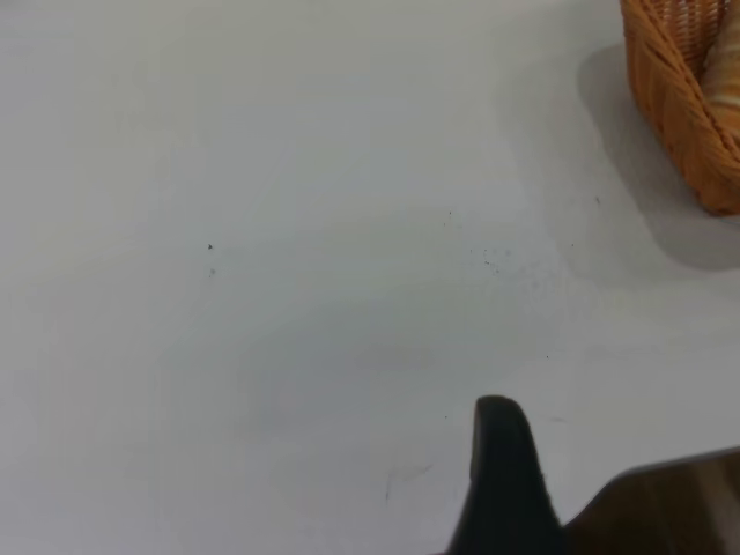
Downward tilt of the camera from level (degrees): 62
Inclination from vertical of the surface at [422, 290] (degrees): 90
